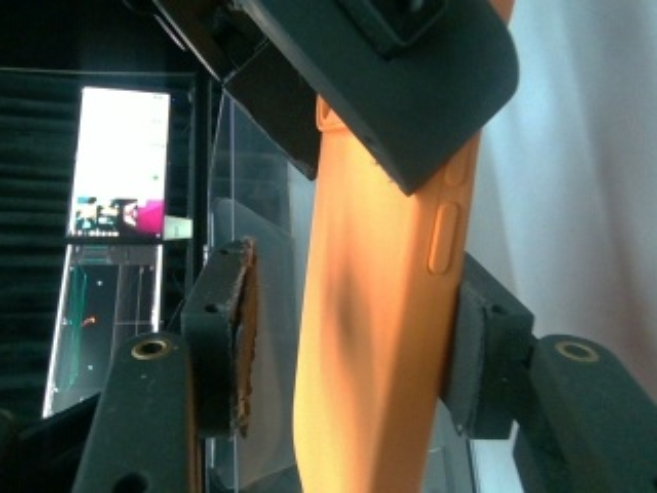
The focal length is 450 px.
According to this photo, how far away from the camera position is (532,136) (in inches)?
6.48

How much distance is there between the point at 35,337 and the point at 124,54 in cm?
138.1

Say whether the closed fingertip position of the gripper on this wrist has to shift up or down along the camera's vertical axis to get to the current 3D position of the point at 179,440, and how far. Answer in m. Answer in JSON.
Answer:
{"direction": "down", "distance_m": 0.017}

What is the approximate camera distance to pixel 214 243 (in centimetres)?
35.5

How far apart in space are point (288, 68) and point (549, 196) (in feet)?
0.320

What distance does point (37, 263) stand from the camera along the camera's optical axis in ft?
6.084

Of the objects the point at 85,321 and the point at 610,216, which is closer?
the point at 610,216

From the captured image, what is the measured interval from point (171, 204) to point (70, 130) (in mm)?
689

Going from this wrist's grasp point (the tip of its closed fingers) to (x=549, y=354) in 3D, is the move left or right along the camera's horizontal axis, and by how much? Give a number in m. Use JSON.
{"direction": "right", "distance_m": 0.031}

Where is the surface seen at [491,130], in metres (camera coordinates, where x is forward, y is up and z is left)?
(0.186, 0.047, -0.066)

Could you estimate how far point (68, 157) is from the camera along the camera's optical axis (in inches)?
77.76

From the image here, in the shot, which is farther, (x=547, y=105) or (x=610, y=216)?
(x=547, y=105)

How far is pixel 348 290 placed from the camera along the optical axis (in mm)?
94

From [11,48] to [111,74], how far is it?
18.70 inches

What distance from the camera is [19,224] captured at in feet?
6.143

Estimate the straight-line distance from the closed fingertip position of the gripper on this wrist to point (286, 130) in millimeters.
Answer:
54

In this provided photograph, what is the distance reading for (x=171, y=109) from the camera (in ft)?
6.135

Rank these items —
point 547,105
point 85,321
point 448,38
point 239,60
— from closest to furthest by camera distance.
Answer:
1. point 448,38
2. point 239,60
3. point 547,105
4. point 85,321

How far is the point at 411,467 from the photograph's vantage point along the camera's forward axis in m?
0.076

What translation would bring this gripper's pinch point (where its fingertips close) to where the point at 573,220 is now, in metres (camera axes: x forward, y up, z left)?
(0.034, 0.016, -0.077)

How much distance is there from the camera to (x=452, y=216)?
0.070 meters

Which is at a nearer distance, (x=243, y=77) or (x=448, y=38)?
(x=448, y=38)

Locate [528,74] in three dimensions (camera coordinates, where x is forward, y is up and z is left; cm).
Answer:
(16.7, 6.3, -7.3)

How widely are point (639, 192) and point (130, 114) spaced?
6.543 feet

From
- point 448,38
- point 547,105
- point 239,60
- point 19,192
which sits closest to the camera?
point 448,38

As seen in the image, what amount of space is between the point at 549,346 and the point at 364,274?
3.3cm

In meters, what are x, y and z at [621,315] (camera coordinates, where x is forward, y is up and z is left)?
(0.132, -0.020, -0.083)
